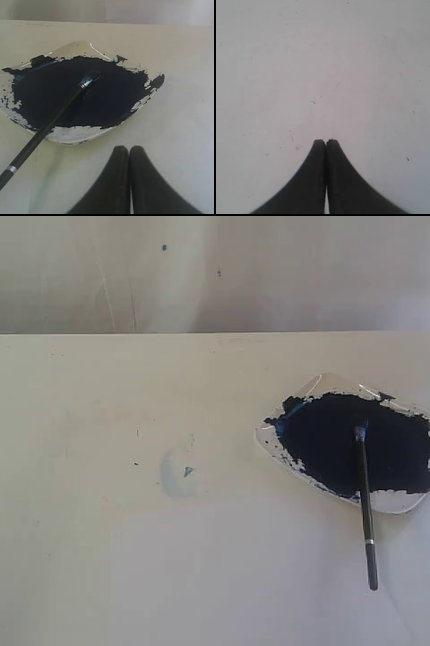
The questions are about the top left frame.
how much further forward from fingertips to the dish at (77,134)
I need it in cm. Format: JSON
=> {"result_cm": 20.5}
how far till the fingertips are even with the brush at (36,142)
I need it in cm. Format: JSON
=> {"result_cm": 16.2}
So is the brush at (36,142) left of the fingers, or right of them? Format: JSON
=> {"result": "left"}
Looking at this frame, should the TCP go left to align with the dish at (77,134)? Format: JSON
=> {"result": true}
